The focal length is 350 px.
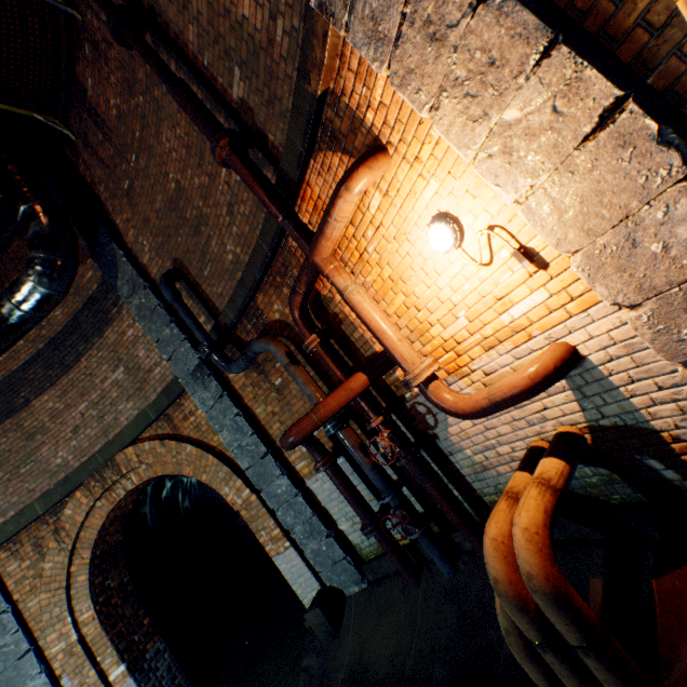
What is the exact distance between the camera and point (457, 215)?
250cm

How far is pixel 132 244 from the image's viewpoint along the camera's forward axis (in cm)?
612

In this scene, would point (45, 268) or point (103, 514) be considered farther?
point (103, 514)

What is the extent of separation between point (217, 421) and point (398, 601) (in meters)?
3.66

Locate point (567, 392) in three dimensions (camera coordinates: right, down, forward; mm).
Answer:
(1672, 368, 2573)

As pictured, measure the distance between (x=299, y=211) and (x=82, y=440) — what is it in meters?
6.33

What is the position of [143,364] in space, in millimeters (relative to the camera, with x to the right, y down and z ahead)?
(-3721, 396, 6429)

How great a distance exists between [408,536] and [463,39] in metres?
4.45

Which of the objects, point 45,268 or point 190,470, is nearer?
point 45,268

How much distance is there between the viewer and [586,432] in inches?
104

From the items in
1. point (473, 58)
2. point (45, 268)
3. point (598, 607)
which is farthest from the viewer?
point (45, 268)

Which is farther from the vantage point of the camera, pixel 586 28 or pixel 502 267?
pixel 502 267

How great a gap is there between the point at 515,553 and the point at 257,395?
4.18 meters

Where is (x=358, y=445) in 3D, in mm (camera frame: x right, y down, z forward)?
(179, 1259, 4253)

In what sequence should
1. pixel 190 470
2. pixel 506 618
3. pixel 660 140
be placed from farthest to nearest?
pixel 190 470
pixel 506 618
pixel 660 140

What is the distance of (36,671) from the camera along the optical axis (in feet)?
18.7

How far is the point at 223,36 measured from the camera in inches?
132

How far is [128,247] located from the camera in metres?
6.18

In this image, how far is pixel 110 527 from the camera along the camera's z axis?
6.75 m

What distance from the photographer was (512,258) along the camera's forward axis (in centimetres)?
236

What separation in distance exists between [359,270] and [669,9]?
2.56 meters

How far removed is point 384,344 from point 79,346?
263 inches

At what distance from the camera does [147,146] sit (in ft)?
17.2
